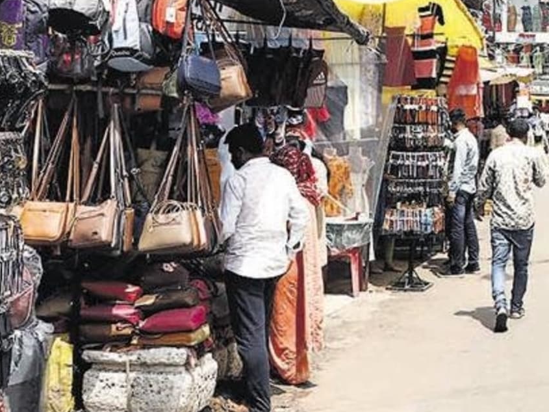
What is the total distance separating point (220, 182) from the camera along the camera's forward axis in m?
7.43

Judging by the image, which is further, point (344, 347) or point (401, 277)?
point (401, 277)

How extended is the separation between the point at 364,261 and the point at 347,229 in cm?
93

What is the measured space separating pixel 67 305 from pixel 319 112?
4.75m

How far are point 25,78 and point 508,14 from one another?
54.6 metres

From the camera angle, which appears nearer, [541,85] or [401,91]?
[401,91]

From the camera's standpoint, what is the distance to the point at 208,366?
611 cm

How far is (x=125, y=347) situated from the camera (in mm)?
5890

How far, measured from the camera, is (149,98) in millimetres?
6044

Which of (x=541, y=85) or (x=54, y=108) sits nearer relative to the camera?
(x=54, y=108)

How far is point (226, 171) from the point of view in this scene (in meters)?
7.59

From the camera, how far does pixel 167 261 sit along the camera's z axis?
6.22 metres

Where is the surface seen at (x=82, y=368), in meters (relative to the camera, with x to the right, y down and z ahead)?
(-1.10, 0.93, 5.99)

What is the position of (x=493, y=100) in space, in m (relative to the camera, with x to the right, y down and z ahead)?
(4.73, -2.28, 21.74)

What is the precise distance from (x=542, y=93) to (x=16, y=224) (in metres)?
40.1

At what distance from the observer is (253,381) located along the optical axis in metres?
6.36

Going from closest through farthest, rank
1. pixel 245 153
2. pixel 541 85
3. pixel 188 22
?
pixel 188 22, pixel 245 153, pixel 541 85

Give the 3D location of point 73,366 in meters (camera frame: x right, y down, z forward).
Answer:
(-1.13, 0.91, 5.91)

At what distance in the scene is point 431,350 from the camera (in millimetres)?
8176

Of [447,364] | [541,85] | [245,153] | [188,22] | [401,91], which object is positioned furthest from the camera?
[541,85]

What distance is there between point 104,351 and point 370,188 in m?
5.29

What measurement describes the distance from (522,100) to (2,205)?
26.5 m

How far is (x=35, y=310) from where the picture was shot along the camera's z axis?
573cm
